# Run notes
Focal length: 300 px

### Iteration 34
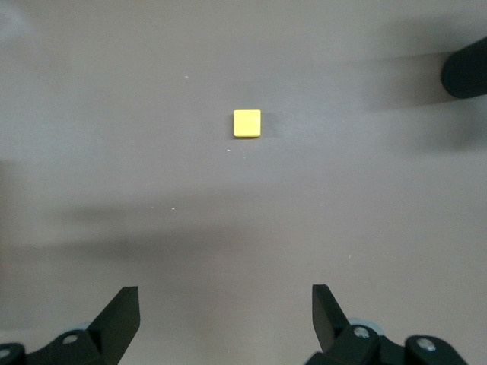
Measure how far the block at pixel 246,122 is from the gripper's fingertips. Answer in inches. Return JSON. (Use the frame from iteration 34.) {"answer_in": 17.1}

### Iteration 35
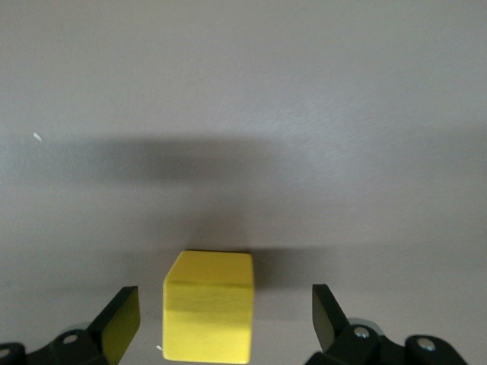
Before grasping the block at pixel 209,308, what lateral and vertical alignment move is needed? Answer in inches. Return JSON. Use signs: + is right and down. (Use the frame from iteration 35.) {"right_in": -0.4, "down_in": 0.4}
